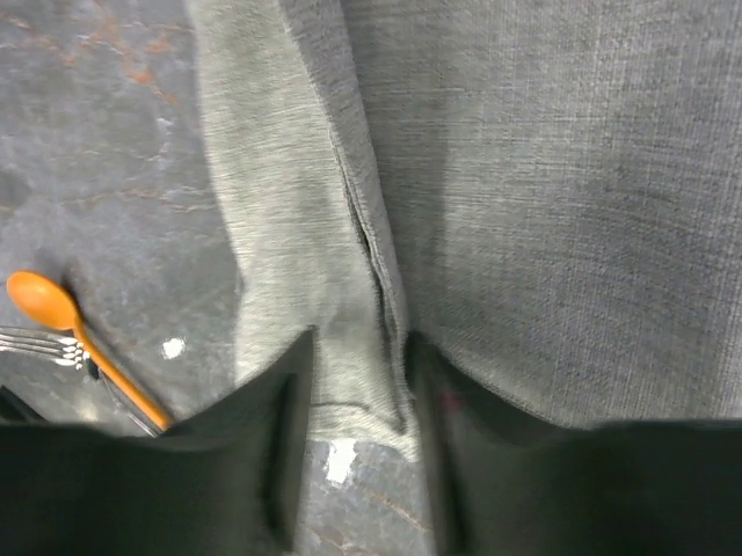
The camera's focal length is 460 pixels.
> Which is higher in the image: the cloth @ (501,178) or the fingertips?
In the image, the cloth @ (501,178) appears higher than the fingertips.
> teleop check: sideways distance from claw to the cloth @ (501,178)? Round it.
From here, 0.04 m to the right.
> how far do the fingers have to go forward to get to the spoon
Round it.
Estimated 0.09 m.
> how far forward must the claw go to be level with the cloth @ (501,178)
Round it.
Something like 0.02 m.
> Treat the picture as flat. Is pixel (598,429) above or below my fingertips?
Pixel (598,429) appears below the fingertips in the picture.
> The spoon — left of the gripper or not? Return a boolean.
True
